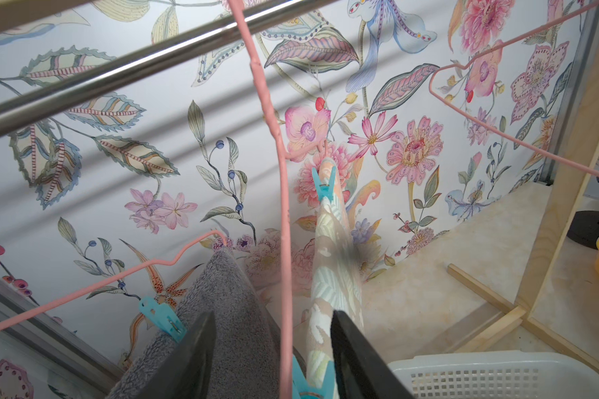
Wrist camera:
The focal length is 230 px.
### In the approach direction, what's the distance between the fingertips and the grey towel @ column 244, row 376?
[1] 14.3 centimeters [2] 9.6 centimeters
[2] 9.6 centimeters

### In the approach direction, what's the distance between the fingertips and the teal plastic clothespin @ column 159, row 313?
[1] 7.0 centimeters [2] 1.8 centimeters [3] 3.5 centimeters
[1] 7.0 centimeters

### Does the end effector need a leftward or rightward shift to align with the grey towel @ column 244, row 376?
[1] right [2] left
[2] left

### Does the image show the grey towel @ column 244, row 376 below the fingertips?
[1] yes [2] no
[1] yes

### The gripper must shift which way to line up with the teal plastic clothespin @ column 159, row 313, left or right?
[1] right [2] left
[2] left

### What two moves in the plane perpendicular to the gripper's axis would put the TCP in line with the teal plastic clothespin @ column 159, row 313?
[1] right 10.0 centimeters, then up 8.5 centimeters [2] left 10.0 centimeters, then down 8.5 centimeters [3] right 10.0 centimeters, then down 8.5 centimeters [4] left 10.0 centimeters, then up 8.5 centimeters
[2] left 10.0 centimeters, then down 8.5 centimeters

